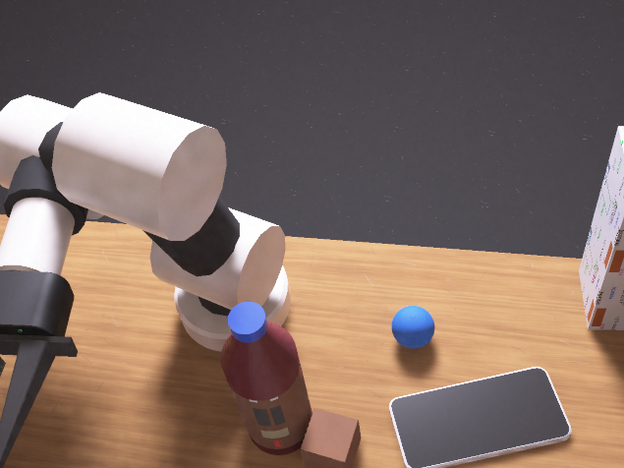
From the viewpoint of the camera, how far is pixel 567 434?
29.70 inches

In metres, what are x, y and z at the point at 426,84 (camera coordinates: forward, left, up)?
(2.312, -0.324, 0.424)

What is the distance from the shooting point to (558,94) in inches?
87.88

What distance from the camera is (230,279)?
755 millimetres

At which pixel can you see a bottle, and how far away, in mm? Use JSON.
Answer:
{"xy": [265, 380], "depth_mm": 663}

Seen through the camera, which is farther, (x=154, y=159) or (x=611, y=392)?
(x=611, y=392)

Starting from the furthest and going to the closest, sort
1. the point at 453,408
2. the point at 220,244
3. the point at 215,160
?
the point at 453,408
the point at 220,244
the point at 215,160

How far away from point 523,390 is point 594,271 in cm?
13.2

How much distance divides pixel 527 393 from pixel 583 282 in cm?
13.9

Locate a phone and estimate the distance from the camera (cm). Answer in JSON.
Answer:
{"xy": [479, 420], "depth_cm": 77.0}

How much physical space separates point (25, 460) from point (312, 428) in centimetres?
29.6

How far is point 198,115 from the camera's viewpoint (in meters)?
2.337

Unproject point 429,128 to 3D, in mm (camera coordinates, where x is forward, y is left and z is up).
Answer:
(2209, -317, 285)

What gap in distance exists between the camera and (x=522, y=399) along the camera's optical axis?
0.779 metres

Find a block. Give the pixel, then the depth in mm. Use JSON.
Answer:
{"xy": [330, 442], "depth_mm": 735}

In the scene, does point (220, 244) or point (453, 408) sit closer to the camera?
point (220, 244)

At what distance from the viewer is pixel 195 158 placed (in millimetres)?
610

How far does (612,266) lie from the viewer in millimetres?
736

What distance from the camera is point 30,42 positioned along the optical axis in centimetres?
263.1

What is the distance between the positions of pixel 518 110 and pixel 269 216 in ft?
2.406
